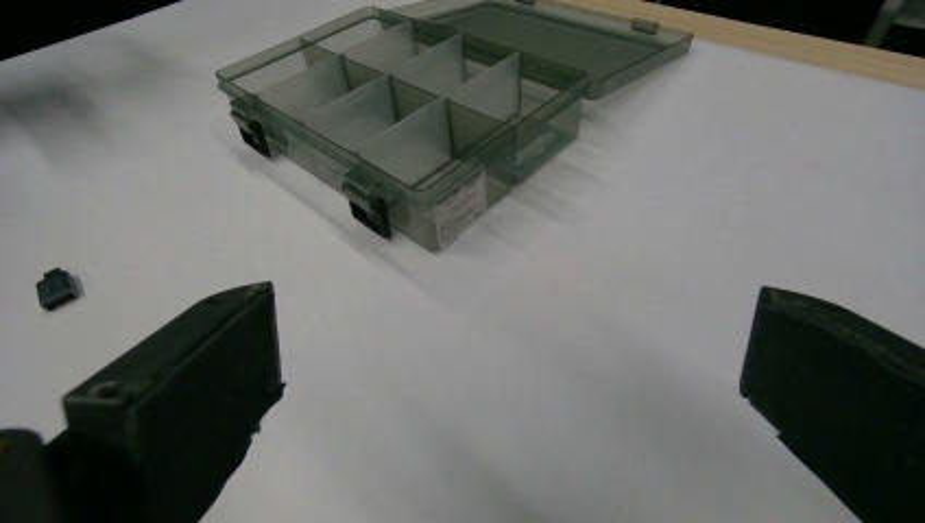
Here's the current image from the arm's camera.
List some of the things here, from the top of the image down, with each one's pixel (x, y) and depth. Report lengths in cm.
1. gray plastic compartment box: [424, 116], 24.9 cm
2. small black plastic part: [57, 286], 23.8 cm

